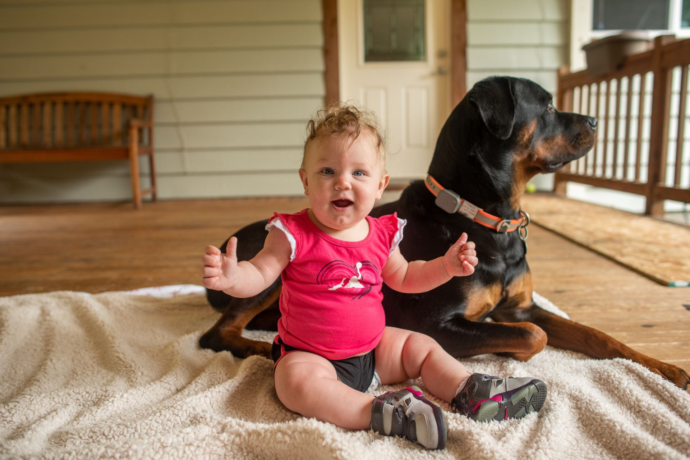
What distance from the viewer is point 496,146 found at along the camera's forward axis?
4.73 feet

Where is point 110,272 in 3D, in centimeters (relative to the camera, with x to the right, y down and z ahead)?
(-127, 23, 266)

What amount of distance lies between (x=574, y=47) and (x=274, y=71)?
130 inches

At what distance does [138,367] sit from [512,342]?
1042 mm

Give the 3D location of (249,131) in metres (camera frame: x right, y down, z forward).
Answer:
(-1.08, -1.11, 5.58)

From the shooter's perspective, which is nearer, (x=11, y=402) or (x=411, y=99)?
(x=11, y=402)

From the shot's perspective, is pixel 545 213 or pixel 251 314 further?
pixel 545 213

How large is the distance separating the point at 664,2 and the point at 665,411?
5800mm

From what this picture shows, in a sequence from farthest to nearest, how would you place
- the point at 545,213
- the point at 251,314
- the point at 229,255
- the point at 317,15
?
the point at 317,15
the point at 545,213
the point at 251,314
the point at 229,255

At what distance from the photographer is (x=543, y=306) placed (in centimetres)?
188

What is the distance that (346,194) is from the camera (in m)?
1.08

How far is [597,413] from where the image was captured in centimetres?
105

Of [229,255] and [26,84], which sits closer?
[229,255]

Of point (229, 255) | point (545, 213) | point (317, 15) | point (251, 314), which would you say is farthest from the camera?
point (317, 15)

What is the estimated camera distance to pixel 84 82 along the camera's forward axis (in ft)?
18.0

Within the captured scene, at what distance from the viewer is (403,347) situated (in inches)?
49.2

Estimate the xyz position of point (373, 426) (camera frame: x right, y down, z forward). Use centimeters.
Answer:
(6, 40, 101)

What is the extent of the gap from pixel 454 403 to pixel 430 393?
0.32ft

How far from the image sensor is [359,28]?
5.54 metres

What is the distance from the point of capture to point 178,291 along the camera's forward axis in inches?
87.7

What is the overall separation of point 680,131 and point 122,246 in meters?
4.01

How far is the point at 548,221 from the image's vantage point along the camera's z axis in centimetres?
379

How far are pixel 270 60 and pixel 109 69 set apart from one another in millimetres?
1782
